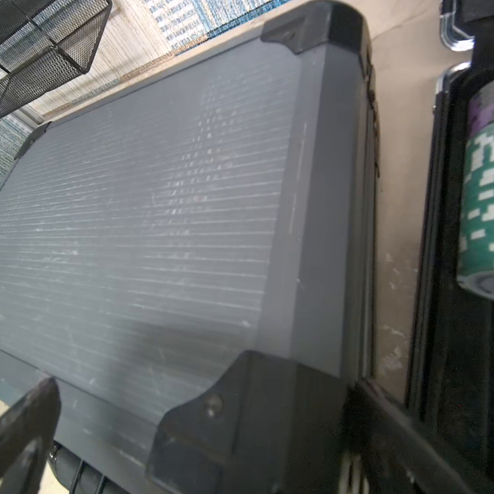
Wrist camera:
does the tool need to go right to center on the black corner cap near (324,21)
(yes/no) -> Yes
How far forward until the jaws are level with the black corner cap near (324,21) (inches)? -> 4.0 inches
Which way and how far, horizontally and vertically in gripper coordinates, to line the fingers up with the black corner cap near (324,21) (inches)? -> Right 2.1 inches, up 4.2 inches
